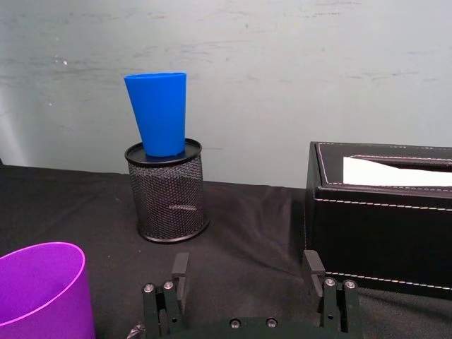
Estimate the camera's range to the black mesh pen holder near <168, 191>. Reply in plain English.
Somewhere near 11.2 inches.
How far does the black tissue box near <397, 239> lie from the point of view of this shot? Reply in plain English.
I'd estimate 8.5 inches.
